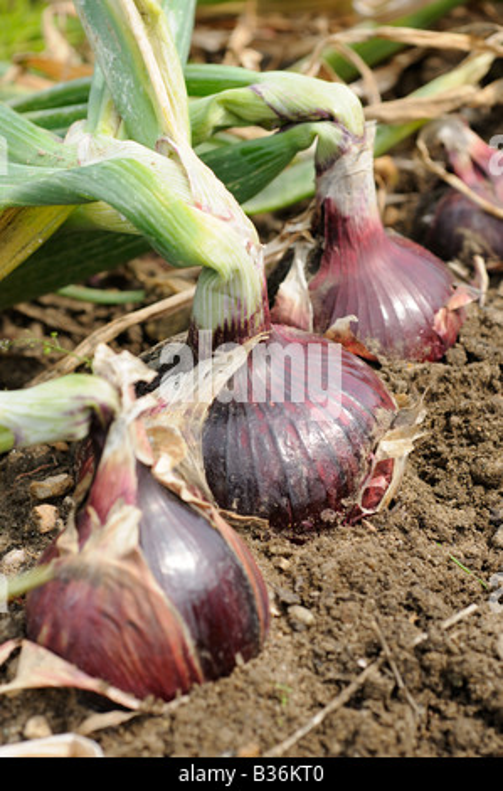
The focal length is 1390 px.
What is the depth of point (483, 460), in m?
0.552
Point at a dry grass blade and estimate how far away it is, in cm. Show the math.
Location: (360, 682)
Opposite edges: (264, 756), (476, 605)
Apparent span = sqrt((476 - 264)^2 + (756 - 605)^2) = 260 px
True span: about 8.5 cm
Distance = focal length * true span / apparent span = 1390 * 8.5 / 260 = 45.4 cm
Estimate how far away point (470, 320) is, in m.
0.637
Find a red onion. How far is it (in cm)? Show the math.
Location: (148, 579)
Opposite edges: (108, 435), (189, 687)
Apparent span = sqrt((189 - 108)^2 + (687 - 435)^2) = 265 px
True span: about 8.5 cm
Distance = focal length * true span / apparent span = 1390 * 8.5 / 265 = 44.6 cm
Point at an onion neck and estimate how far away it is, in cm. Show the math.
Location: (231, 305)
Opposite edges: (195, 354), (263, 253)
Apparent span = sqrt((263 - 195)^2 + (354 - 253)^2) = 122 px
True span: about 4.5 cm
Distance = focal length * true span / apparent span = 1390 * 4.5 / 122 = 51.3 cm
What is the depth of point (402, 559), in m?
0.508
